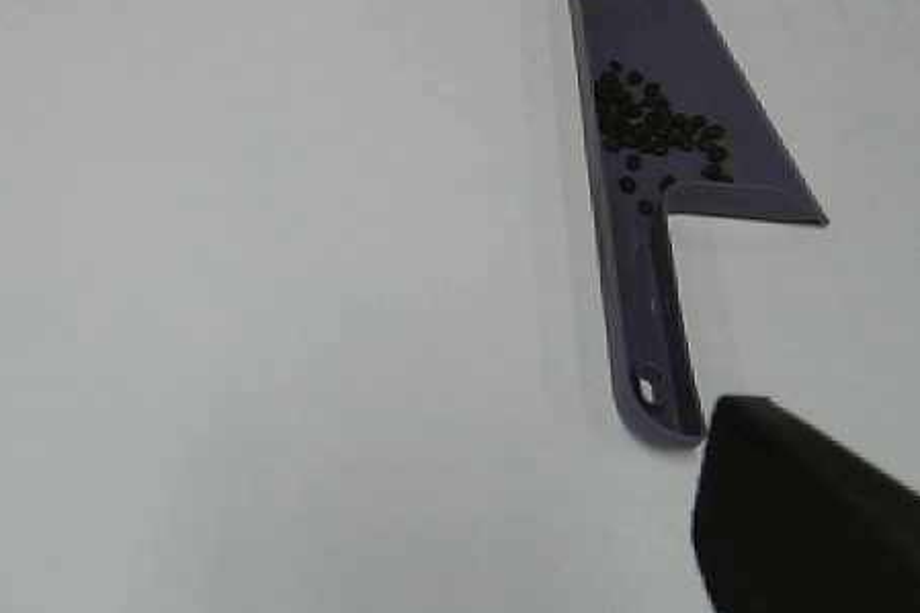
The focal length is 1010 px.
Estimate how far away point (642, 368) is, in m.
0.423
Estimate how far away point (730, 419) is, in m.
0.114
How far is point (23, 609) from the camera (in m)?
0.360
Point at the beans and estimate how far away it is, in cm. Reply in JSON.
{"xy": [662, 130], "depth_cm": 51.8}
